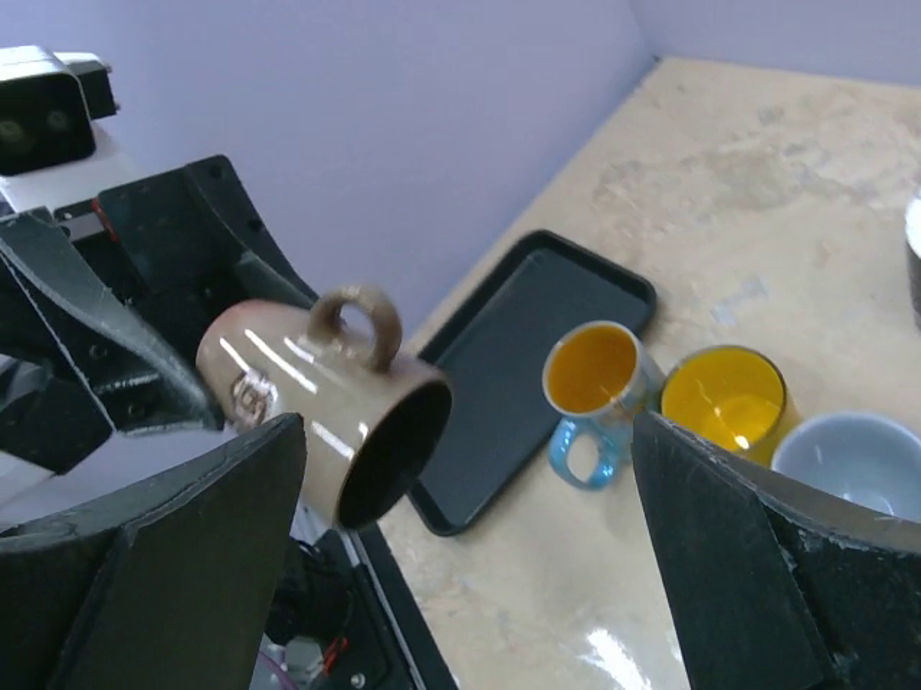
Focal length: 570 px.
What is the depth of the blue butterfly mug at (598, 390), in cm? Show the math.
Physical size ≈ 12.5 cm
Opposite edges: (552, 468), (632, 333)
Apparent size = √((632 − 552)² + (468 − 333)²) = 157 px
Depth = focal length × physical size / apparent size = 570 × 12.5 / 157 = 45.4 cm
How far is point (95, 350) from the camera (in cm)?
23.7
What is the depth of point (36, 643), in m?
0.061
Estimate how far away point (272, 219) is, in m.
0.667
